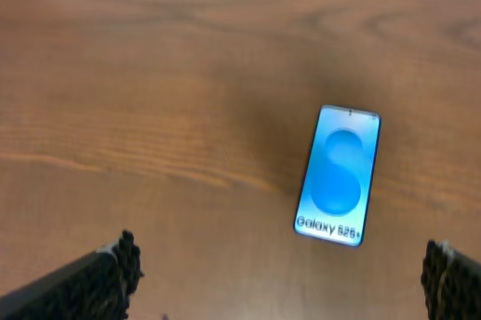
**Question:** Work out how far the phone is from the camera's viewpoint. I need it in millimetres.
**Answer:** 328 millimetres

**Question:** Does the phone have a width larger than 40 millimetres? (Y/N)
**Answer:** Y

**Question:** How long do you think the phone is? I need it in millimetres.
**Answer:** 155 millimetres

